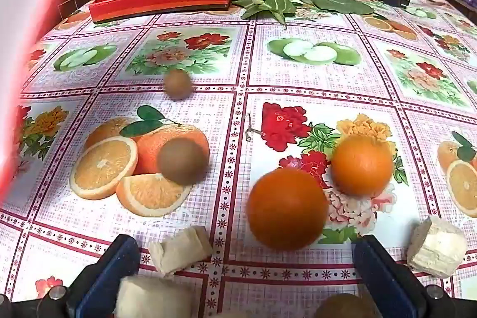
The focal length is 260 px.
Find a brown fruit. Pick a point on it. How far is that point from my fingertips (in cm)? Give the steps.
Where the fingertips would meet: at (246, 230), depth ≈ 13.1 cm
Brown fruit: at (176, 80), depth ≈ 16.2 cm
Ahead = object depth - fingertip depth = 16.2 - 13.1 = 3.1 cm
Right of the fingertips ≈ -4.7 cm
Down from the fingertips ≈ -9.0 cm
Distance = √(ahead² + right² + down²) = √(3.1² + (-4.7)² + (-9.0)²) = 10.6 cm
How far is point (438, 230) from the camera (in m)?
0.090
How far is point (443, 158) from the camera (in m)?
0.144
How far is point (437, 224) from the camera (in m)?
0.093
